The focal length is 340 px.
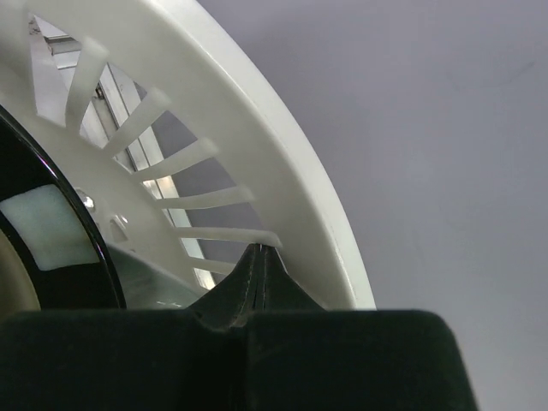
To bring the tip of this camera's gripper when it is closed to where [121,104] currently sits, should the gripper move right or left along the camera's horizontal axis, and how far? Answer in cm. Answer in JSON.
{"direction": "left", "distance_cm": 10.2}

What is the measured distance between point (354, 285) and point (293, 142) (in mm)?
50

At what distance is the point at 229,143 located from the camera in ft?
0.359

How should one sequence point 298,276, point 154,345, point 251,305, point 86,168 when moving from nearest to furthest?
point 154,345 → point 251,305 → point 298,276 → point 86,168

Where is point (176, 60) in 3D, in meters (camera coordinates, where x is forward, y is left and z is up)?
(0.091, 0.027, 0.040)

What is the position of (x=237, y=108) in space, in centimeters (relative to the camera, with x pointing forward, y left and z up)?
(9.4, 1.1, 2.8)

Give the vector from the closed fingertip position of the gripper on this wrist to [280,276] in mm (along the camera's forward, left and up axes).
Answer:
(-45, -7, -2)

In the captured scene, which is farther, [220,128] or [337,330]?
[220,128]

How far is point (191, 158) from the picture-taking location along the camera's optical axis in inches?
5.24

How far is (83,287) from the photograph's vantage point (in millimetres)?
116

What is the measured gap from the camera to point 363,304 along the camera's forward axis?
0.365ft

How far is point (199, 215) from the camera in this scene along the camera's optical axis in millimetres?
267

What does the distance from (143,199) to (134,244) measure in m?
0.032

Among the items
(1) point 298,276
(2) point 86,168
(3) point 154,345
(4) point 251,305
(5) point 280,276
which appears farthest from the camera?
(2) point 86,168

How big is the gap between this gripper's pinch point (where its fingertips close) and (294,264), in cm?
2.5

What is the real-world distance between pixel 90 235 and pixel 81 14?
6.5cm

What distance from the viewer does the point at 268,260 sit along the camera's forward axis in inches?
4.76

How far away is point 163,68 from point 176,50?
11mm

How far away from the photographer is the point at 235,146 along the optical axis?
10.8cm

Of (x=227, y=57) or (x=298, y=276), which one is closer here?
(x=227, y=57)

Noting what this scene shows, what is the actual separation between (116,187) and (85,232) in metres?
0.104

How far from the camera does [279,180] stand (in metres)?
0.106

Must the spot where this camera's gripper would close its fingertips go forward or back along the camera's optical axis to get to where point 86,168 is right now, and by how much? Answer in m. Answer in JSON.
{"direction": "forward", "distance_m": 0.046}

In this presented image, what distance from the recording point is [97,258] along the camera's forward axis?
0.112 meters

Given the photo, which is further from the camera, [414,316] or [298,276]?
[298,276]

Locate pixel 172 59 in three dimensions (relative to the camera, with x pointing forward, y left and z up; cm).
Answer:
(9.1, 2.8, 4.0)

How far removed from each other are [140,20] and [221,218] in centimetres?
19.0
